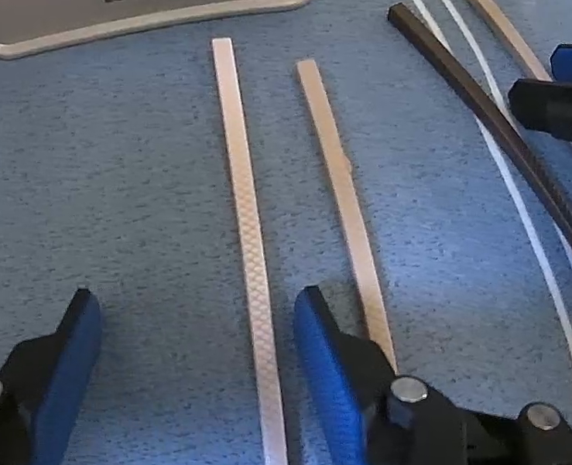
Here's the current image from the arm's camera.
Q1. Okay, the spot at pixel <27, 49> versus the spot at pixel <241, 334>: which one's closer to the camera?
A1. The spot at pixel <241, 334>

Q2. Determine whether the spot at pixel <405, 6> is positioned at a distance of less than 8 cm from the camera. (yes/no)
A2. No

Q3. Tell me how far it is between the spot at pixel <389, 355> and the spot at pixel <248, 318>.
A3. 4.1 cm

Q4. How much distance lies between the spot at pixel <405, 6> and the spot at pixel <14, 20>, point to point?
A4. 15.0 cm

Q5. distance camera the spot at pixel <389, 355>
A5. 12.7 cm

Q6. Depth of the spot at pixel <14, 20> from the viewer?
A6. 14.1 cm

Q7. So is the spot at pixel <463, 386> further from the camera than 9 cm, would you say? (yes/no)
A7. Yes

